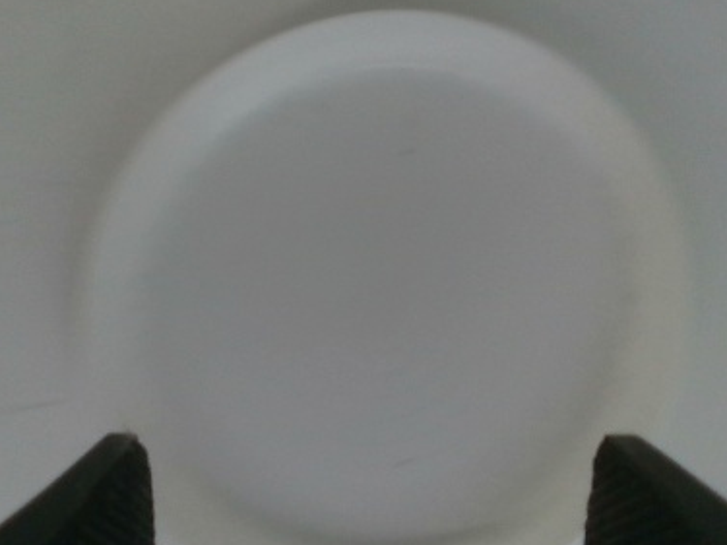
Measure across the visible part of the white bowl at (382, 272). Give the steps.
True span ≈ 19.0 cm
Edge pixels: (84, 310), (681, 310)
Span in pixels = 681 - 84 = 597 px
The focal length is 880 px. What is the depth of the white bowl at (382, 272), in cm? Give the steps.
Depth = focal length * true span / span in pixels = 880 * 19.0 / 597 = 28.0 cm
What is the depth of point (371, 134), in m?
0.30
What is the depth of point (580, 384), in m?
0.28
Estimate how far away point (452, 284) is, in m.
0.29
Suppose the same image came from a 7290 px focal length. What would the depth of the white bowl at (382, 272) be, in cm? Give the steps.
Depth = focal length * true span / span in pixels = 7290 * 19.0 / 597 = 232.0 cm
